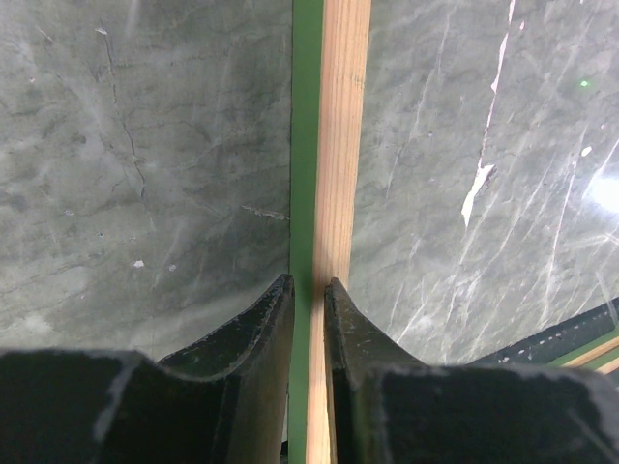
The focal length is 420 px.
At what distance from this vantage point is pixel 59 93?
0.358 feet

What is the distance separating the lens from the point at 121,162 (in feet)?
0.402

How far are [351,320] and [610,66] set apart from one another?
207 millimetres

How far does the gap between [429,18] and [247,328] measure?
0.125 metres

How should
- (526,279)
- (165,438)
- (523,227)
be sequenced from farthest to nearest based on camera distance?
(526,279), (523,227), (165,438)

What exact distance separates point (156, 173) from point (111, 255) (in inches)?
1.17

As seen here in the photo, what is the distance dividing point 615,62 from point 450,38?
0.116m

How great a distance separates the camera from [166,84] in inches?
4.69

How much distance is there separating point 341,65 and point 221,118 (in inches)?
1.58

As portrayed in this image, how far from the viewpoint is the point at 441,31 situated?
0.152m

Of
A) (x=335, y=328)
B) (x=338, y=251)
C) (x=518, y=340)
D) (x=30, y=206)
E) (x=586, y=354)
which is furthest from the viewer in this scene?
(x=586, y=354)

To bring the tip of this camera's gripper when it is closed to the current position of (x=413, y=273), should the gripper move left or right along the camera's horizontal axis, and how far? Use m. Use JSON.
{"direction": "right", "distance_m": 0.051}

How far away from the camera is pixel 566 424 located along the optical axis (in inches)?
1.19

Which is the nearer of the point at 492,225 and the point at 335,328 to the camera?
the point at 335,328

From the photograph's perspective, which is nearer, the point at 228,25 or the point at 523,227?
the point at 228,25

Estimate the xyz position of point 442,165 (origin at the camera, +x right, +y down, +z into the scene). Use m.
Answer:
(0.058, -0.029, 0.180)

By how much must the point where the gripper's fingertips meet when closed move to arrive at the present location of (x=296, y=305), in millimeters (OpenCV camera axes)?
(-5, 9, 8)

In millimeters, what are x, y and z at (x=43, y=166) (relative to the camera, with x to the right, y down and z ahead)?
(-72, -18, 114)

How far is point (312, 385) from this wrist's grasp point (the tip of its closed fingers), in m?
0.048

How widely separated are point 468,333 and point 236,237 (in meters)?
0.168

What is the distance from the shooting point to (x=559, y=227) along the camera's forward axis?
0.807ft

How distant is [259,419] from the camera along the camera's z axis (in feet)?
0.260

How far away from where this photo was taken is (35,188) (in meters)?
0.116

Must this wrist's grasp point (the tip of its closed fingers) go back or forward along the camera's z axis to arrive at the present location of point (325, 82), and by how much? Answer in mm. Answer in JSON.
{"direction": "back", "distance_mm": 29}

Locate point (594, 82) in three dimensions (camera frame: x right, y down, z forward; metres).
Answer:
(0.145, -0.076, 0.205)

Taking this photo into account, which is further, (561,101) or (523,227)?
(523,227)

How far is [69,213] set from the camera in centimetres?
12.2
